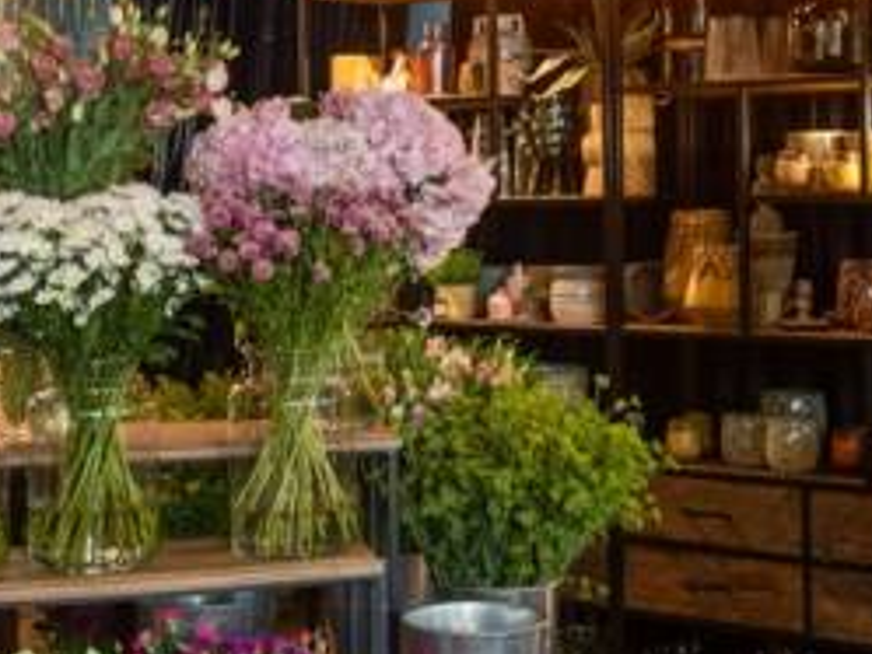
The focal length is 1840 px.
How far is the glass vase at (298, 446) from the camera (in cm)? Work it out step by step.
Endpoints: (295, 350), (295, 559)
True size ≈ 33.9 cm
Size in pixels = 559 - 350 = 209 px
Depth = focal length * true size / size in pixels = 1840 * 33.9 / 209 = 298.4 cm
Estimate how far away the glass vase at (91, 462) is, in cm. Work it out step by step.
Endpoints: (95, 374), (94, 573)
True size ≈ 31.0 cm
Size in pixels = sqrt((95 - 94)^2 + (573 - 374)^2) = 199 px
Depth = focal length * true size / size in pixels = 1840 * 31.0 / 199 = 286.6 cm
